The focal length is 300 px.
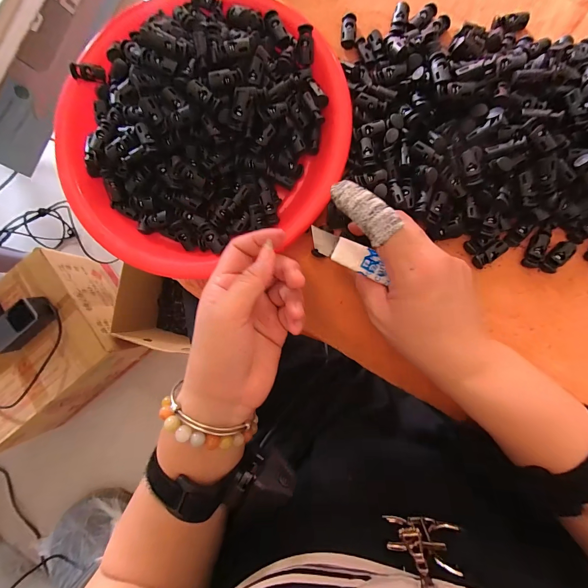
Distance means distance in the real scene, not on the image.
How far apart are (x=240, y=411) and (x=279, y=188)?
191 millimetres

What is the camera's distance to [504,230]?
25.3 centimetres

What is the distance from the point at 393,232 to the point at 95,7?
56.9 cm

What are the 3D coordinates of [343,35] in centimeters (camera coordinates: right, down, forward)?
(4.6, -23.6, 27.5)

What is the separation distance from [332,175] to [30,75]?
18.28 inches

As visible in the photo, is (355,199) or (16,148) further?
(16,148)

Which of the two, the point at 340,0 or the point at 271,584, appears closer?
the point at 271,584

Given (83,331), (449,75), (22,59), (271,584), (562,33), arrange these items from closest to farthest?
(271,584) → (449,75) → (562,33) → (22,59) → (83,331)

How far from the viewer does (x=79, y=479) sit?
35.42 inches

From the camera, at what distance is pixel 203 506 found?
0.22 m

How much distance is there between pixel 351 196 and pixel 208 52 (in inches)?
6.63

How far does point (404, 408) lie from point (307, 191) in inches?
10.63

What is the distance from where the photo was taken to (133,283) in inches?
26.05

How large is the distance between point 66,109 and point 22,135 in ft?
0.76

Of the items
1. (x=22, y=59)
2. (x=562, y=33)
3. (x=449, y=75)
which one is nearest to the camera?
(x=449, y=75)

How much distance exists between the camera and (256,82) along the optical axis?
246mm

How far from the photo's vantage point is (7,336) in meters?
0.60

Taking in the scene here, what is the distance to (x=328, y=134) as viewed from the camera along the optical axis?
261 mm

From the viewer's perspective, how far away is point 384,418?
34.8 cm

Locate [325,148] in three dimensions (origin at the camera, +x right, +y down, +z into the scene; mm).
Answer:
(28, -128, 264)

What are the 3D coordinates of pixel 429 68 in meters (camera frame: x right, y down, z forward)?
(0.109, -0.181, 0.241)

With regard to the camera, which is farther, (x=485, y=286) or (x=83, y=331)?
(x=83, y=331)

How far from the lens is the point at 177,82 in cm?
23.5
